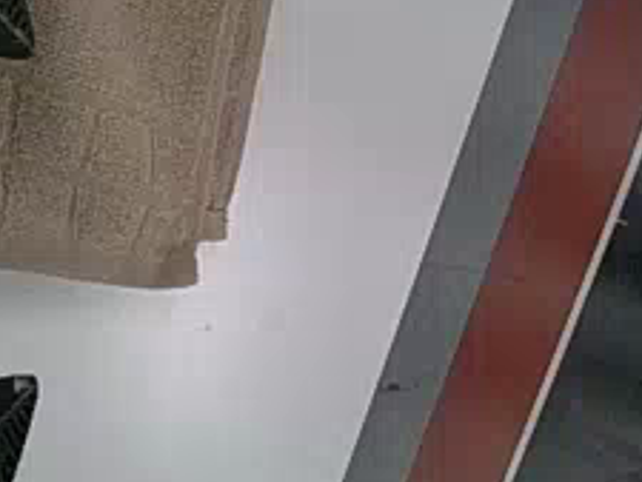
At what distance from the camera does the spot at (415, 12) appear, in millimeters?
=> 353 mm.
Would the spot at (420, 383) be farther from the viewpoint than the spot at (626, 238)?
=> No.
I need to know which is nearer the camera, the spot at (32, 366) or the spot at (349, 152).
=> The spot at (32, 366).
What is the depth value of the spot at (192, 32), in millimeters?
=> 251 mm.
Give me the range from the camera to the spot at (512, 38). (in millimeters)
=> 1810 mm.
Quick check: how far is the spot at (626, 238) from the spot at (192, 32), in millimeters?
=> 3090 mm.
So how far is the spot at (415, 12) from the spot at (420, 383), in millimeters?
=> 1874 mm.
